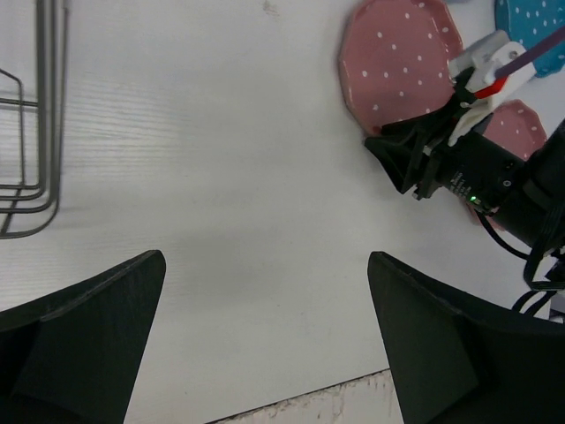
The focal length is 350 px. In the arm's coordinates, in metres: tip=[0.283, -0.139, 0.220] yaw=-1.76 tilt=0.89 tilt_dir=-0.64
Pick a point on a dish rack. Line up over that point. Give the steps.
Dish rack: pixel (30, 167)
Spot straight below the gripper: (172, 215)
Error right in the image ≈ -0.109 m
Error up in the image ≈ 0.044 m
Image right, in the arm's axes = (cos(yaw), sin(yaw)) = (cos(-1.76), sin(-1.76)) = (-0.188, -0.982)
Image up, in the arm's axes = (-sin(yaw), cos(yaw)) = (0.982, -0.188)
Move = error right * image right + error up * image up = -0.109 * (-0.188, -0.982) + 0.044 * (0.982, -0.188) = (0.064, 0.099) m
Goal = tip + move = (0.283, -0.139) + (0.064, 0.099) = (0.347, -0.040) m
Distance to move = sqrt(0.064^2 + 0.099^2) = 0.118 m
Lined up before moving (within 0.02 m)? 0.118 >= 0.02, so no
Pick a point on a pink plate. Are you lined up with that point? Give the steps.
Pink plate: pixel (399, 46)
Spot straight below the gripper: (172, 215)
Error right in the image ≈ 0.267 m
Error up in the image ≈ 0.195 m
Image right, in the arm's axes = (cos(yaw), sin(yaw)) = (cos(-1.76), sin(-1.76)) = (-0.188, -0.982)
Image up, in the arm's axes = (-sin(yaw), cos(yaw)) = (0.982, -0.188)
Move = error right * image right + error up * image up = 0.267 * (-0.188, -0.982) + 0.195 * (0.982, -0.188) = (0.141, -0.299) m
Goal = tip + move = (0.283, -0.139) + (0.141, -0.299) = (0.424, -0.438) m
Distance to move = sqrt(0.141^2 + (-0.299)^2) = 0.331 m
Lined up (within 0.02 m)? 0.331 >= 0.02, so no
